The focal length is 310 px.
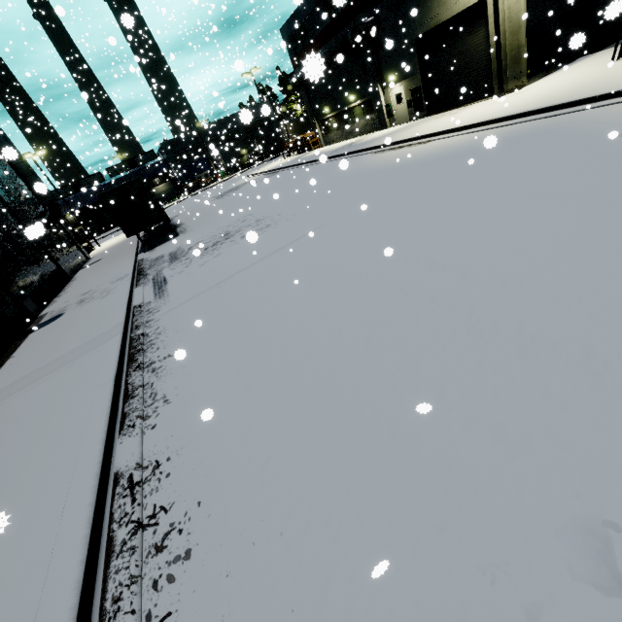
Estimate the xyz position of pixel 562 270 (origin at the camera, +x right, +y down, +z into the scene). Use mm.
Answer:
(3316, -532, 4105)

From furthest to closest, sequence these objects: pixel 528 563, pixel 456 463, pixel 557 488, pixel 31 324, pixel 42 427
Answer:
pixel 31 324 → pixel 42 427 → pixel 456 463 → pixel 557 488 → pixel 528 563

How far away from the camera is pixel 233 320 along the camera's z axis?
664cm

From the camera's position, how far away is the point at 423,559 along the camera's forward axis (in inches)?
86.8

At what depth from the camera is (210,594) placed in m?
2.52

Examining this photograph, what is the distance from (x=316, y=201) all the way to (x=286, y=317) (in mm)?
8934

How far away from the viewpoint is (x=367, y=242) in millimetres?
7414

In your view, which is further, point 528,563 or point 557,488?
point 557,488

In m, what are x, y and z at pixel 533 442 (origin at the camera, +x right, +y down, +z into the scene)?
(1.83, 1.08, 2.56)

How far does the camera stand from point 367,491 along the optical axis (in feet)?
8.93

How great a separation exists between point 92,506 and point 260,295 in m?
4.68

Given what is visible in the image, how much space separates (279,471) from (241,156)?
67.3m

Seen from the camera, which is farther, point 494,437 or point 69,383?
point 69,383

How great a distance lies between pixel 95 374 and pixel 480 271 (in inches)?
290

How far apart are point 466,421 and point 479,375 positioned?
23.0 inches

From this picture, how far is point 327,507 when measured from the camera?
273 cm

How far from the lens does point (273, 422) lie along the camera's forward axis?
3.80m

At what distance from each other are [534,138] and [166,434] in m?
12.2

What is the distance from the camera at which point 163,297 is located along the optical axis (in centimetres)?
999

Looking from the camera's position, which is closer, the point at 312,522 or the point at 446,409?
the point at 312,522

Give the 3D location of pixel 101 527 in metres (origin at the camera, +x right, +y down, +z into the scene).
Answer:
(-2.25, 2.32, 3.34)

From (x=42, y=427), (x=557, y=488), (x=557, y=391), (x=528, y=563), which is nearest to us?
(x=528, y=563)

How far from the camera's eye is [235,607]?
7.81ft
